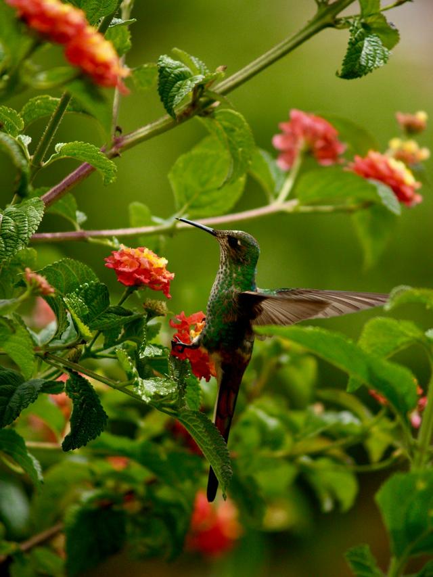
Depth of the green leaf at <354, 362> from the viewer? Answer in inches.
~16.1 inches.
How far does the camera sit from the hummingbird? Answer in inches.
~18.7 inches.
Verify: the plant stem at <183, 228> has smaller depth from the camera than pixel <369, 166>. Reply YES or NO.
YES.
Pixel <85, 402> — depth? Answer in inches.
~15.5 inches.
Where along the depth axis is pixel <85, 4>, counting from the camera? Answer in inches.
~15.4 inches.
Distance of pixel <93, 97> from the lens? Answer in inches.
~13.5 inches.
